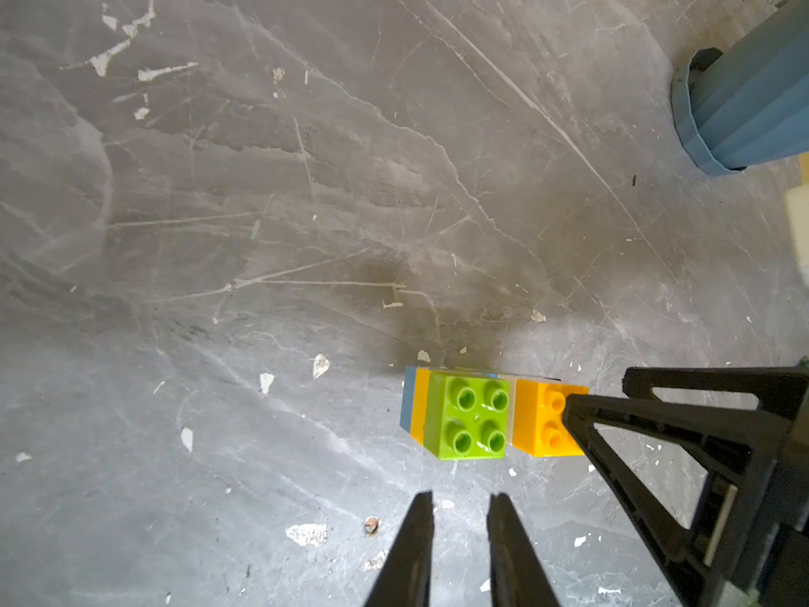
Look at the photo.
Q: Tell me which way, left or right, the TCP should go for the potted plant. Answer in a sentence.
A: With respect to the fingers, the potted plant is located on the right.
Q: From the wrist camera view, how far is the green brick from the fingertips, in cm? Answer in a sentence.
A: Measured at the fingertips, my distance to the green brick is 7.1 cm.
Q: Robot, how far forward along the tool axis is the potted plant from your fingertips, in cm? Answer in a sentence.
A: The approach-axis offset between the TCP and the potted plant is 31.2 cm.
Q: To line the tool tip up with the potted plant, do you move up or down in the image? Answer in a sentence.
A: The gripper, to aim squarely at the potted plant, must move in the image up.
